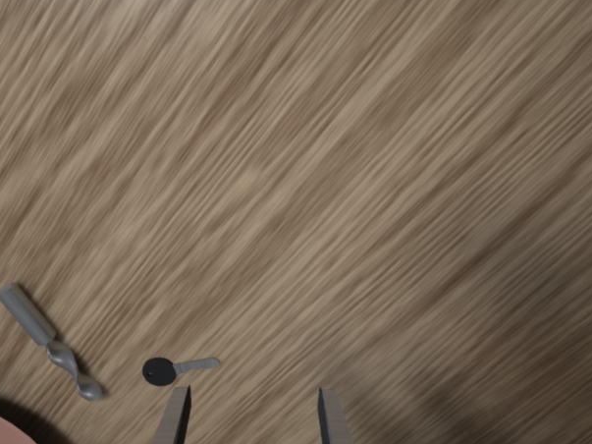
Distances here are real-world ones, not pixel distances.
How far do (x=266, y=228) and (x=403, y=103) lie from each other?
0.10m

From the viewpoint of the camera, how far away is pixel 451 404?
1.032 ft

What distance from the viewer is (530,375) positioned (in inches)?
12.03

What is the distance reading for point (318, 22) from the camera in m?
0.22

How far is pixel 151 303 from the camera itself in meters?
0.28

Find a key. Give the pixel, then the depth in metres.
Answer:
(170, 369), 0.295 metres

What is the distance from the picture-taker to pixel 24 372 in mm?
297

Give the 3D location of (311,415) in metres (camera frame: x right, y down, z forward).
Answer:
(0.011, 0.138, 0.317)

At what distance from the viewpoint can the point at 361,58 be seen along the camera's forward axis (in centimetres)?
22.3

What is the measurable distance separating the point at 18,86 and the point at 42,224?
7.8cm

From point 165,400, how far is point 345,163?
20.9 cm

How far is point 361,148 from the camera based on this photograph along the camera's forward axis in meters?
0.24

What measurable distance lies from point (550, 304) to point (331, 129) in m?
0.18

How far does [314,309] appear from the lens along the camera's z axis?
0.923 feet

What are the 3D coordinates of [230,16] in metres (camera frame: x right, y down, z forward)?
(-0.032, -0.100, 0.214)
